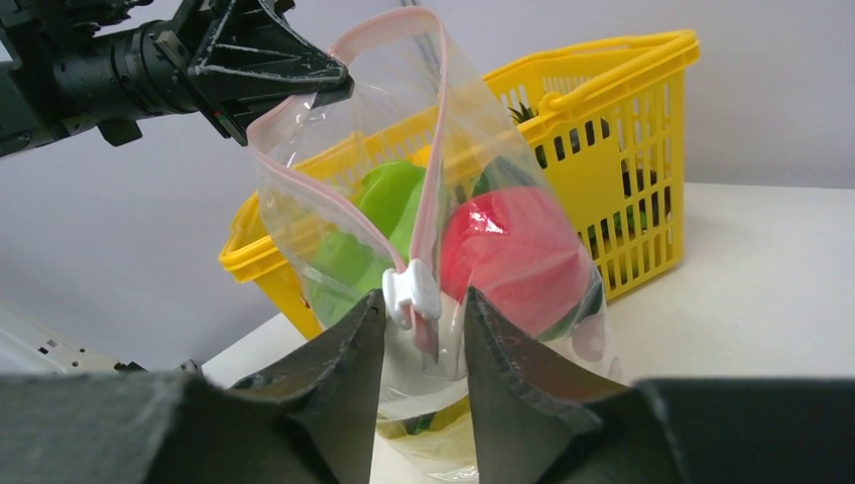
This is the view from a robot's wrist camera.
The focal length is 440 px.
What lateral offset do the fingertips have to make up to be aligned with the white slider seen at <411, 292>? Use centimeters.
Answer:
left by 0.4
